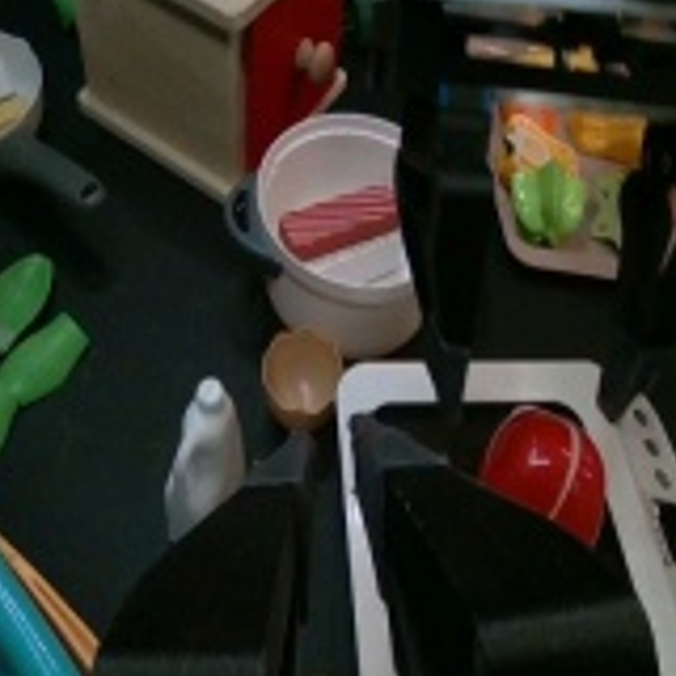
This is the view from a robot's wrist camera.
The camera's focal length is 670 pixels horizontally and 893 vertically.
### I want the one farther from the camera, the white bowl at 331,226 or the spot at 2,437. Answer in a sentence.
That's the white bowl at 331,226.

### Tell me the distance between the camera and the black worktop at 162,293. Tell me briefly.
Estimated at 0.370 m.

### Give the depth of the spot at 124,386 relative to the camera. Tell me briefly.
Roughly 0.337 m.

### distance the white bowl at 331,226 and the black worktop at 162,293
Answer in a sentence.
My estimate is 0.099 m.

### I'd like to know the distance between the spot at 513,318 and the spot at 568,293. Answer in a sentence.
My estimate is 0.041 m.

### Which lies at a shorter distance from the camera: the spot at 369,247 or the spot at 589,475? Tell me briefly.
Going with the spot at 589,475.

